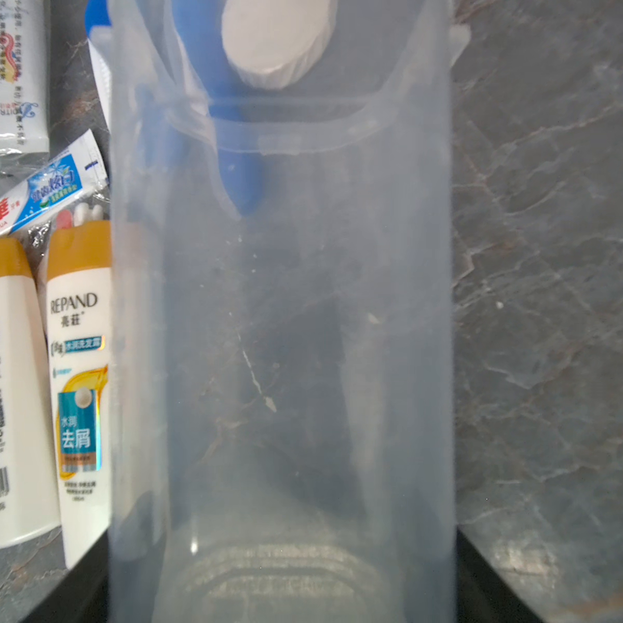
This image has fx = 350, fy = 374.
Under 220 millimeters from my fingertips to the toothpaste tube at [70, 178]? Yep.
Relative to the gripper, how far over to the left or right is the cream bottle at [5, 357], in mm? Reply in plain English. 115 millimeters left or so.
How far ahead of your fingertips is the cream bottle at [5, 357], counting only the way the gripper faces, in mm? Reply in plain English. Still 58 millimeters.
